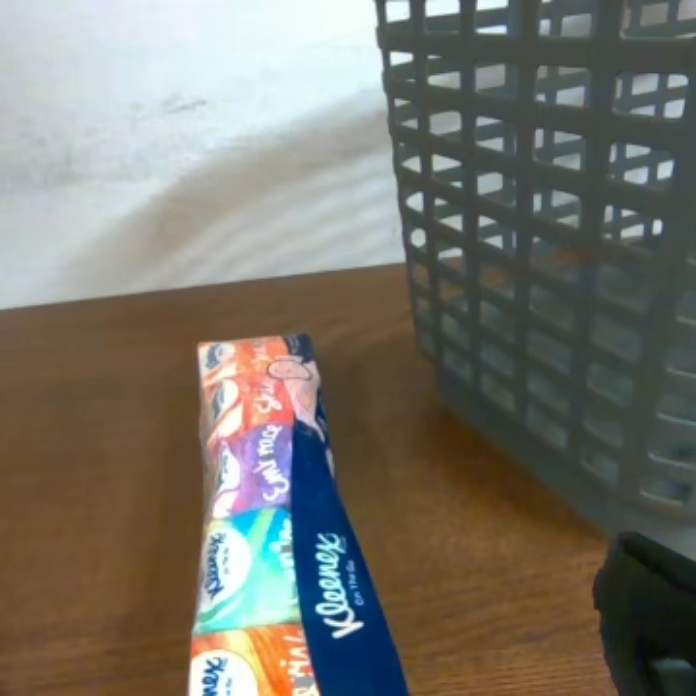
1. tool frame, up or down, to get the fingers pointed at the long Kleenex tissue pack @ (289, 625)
down
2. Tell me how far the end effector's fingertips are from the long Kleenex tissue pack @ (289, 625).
14.2 cm
